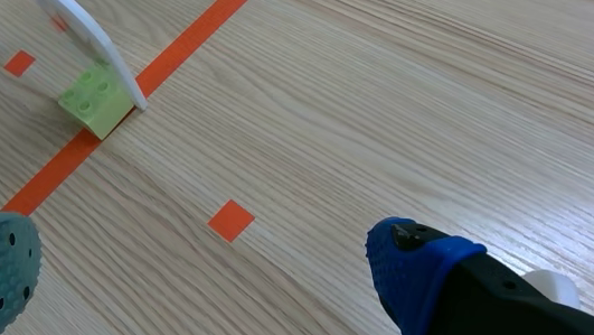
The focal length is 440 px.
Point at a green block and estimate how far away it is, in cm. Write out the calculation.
Location: (96, 100)
Opposite edges: (78, 79), (119, 120)
Span in pixels = sqrt((119 - 78)^2 + (120 - 79)^2) = 58 px
Physical span: about 3.6 cm
Distance from the camera = focal length * physical span / span in pixels = 440 * 3.6 / 58 = 27.3 cm
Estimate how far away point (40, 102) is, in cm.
30.9
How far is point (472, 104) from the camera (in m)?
0.253
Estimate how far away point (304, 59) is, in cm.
28.6
